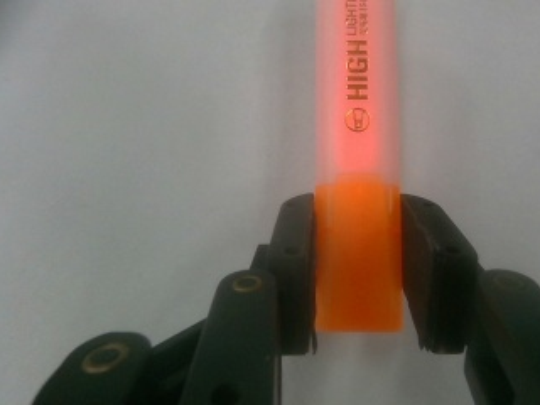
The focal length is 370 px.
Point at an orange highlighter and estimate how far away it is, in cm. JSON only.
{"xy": [358, 270], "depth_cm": 8.0}
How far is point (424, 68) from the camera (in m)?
0.144
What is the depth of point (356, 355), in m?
0.117
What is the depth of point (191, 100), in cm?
13.6
